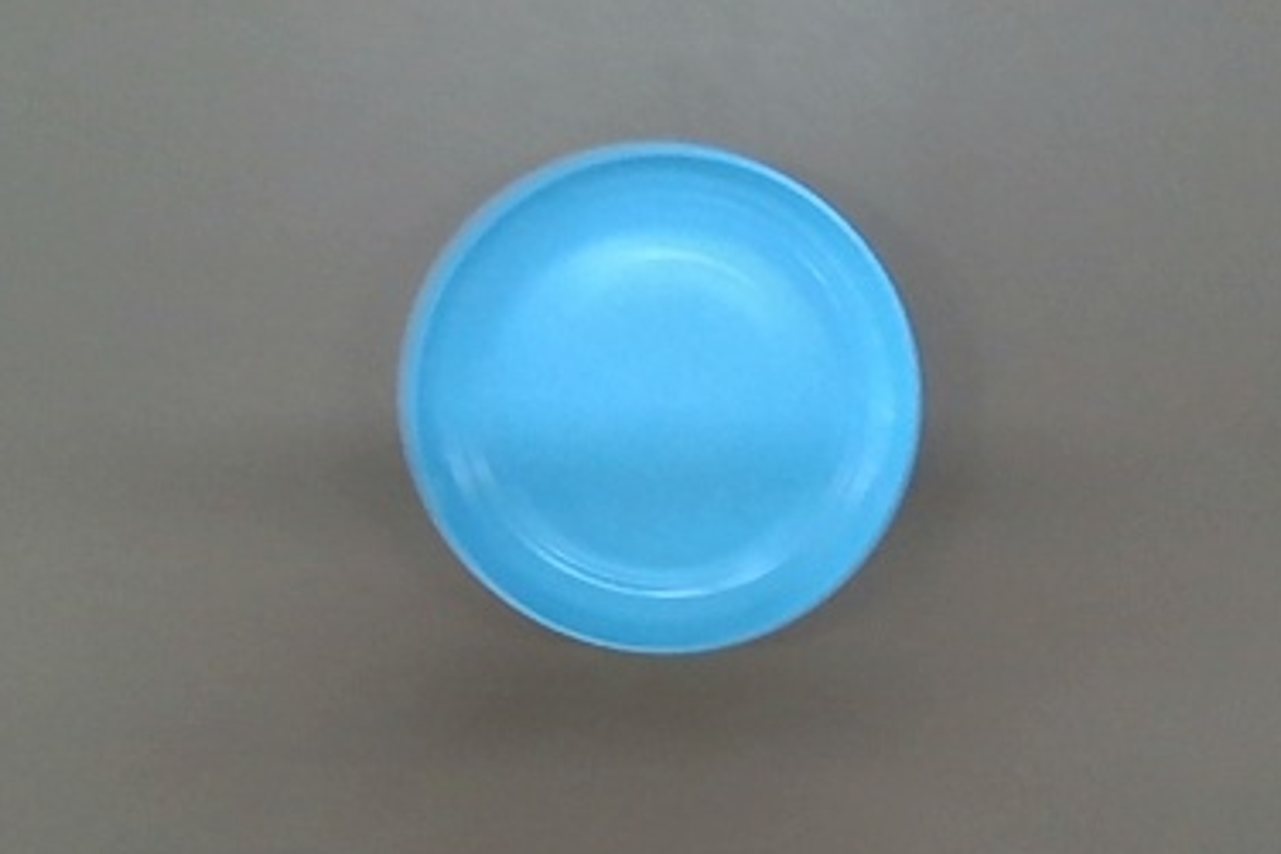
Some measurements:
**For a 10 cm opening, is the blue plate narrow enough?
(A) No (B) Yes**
A

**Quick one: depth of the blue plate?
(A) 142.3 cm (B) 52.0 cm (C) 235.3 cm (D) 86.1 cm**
B

